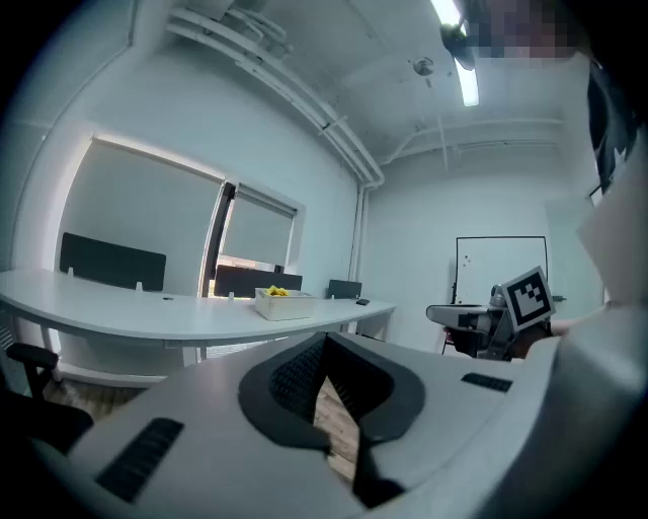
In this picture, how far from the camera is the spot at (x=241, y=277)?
Around 3.5 ft.
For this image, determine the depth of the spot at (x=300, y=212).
Around 5.5 ft.
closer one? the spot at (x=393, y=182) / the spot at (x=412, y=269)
The spot at (x=412, y=269).
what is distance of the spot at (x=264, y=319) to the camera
Around 2.6 ft.
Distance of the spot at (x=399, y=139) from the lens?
Around 6.7 ft.
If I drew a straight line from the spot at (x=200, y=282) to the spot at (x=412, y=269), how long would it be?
Around 8.4 ft.
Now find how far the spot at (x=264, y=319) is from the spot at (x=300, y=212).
Around 4.1 ft.
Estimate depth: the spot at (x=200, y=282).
Around 3.4 ft.
